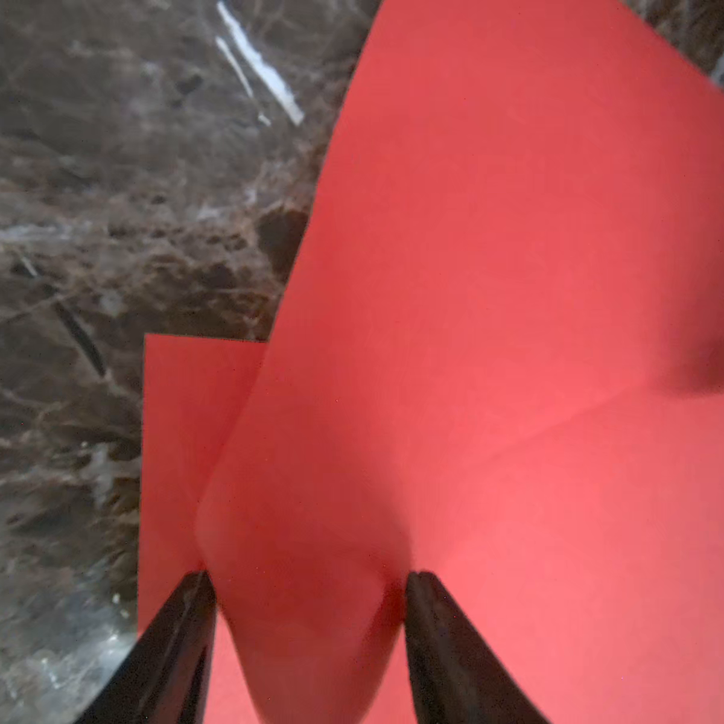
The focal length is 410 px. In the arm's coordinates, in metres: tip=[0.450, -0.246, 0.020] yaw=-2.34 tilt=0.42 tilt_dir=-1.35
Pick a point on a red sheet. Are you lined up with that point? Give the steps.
Red sheet: pixel (520, 413)
Where the gripper would land: (303, 575)
Error right in the picture ≈ 0.055 m
Error up in the picture ≈ 0.037 m
Picture right, in the arm's axes = (cos(yaw), sin(yaw)) = (cos(-2.34), sin(-2.34)) = (-0.696, -0.718)
Picture up, in the arm's axes = (-sin(yaw), cos(yaw)) = (0.718, -0.696)
Move = error right * picture right + error up * picture up = 0.055 * (-0.696, -0.718) + 0.037 * (0.718, -0.696) = (-0.012, -0.065) m
New position = tip + move = (0.450, -0.246) + (-0.012, -0.065) = (0.438, -0.311) m
Distance to move = sqrt((-0.012)^2 + (-0.065)^2) = 0.066 m
Lined up (within 0.02 m)? 0.066 >= 0.02, so no
